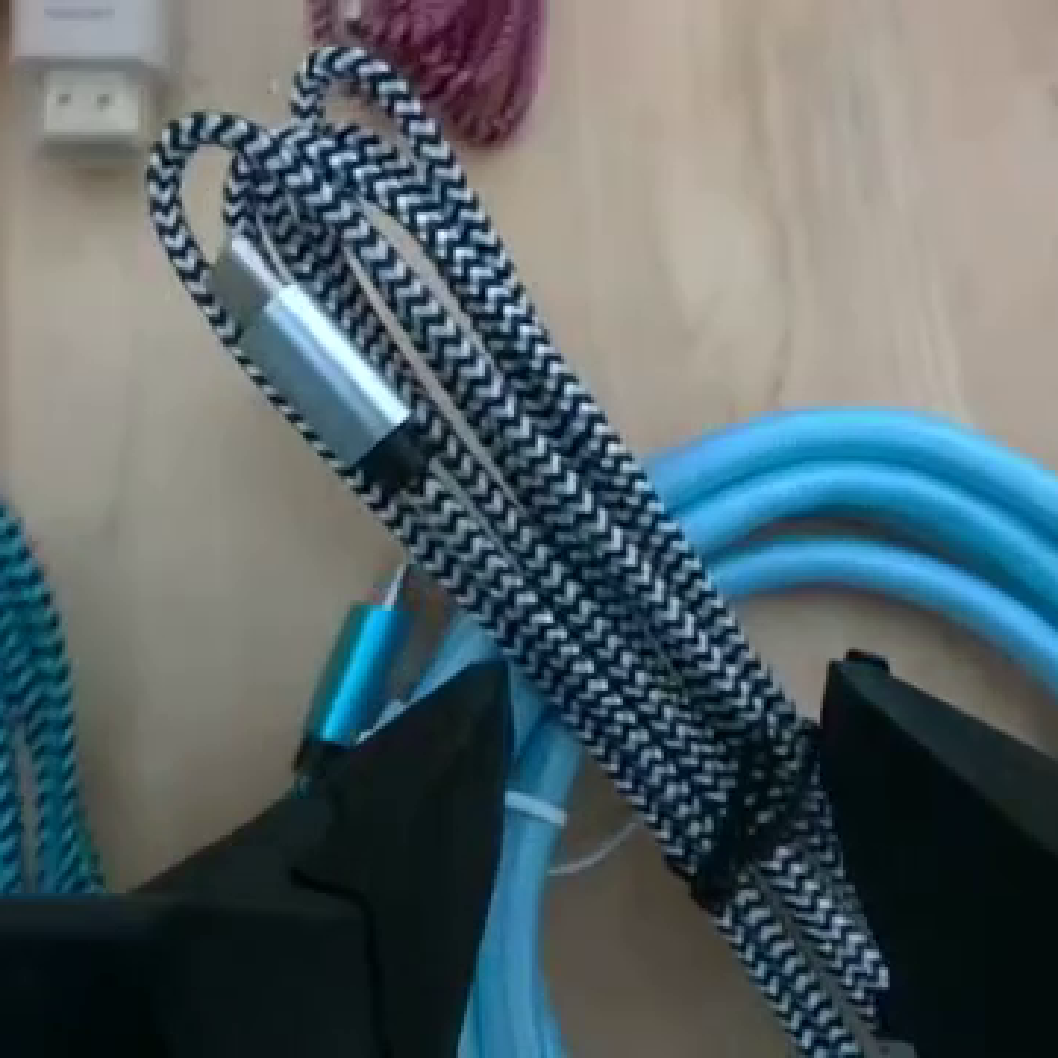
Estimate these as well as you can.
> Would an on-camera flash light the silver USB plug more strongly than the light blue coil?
Yes.
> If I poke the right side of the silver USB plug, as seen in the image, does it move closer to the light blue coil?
No.
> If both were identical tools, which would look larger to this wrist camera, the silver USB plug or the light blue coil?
The silver USB plug.
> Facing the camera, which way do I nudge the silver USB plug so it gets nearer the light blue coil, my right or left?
Left.
